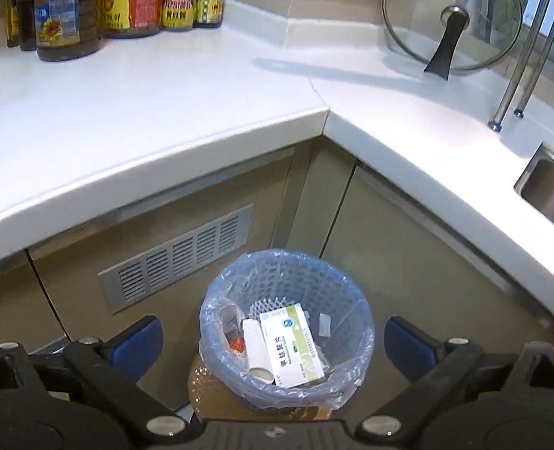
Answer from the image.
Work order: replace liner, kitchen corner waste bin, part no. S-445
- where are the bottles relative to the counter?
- They're standing on the white countertop, at the top left.
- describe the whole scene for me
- A white L-shaped counter runs over beige cabinets, with bottles at the back left and a glass lid with a black handle at the back right. A bin with a bluish plastic liner sits in the corner below, holding a white-and-green box, a white tube-like item and other bits of rubbish. Dark gripper parts with blue pads show along the bottom edge.
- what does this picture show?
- A kitchen corner with a lined waste bin on the floor below a white countertop, seen from above a gripper.
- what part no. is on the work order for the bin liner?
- The part number is S-445.
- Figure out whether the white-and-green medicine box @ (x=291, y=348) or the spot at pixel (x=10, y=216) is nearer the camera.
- the spot at pixel (x=10, y=216)
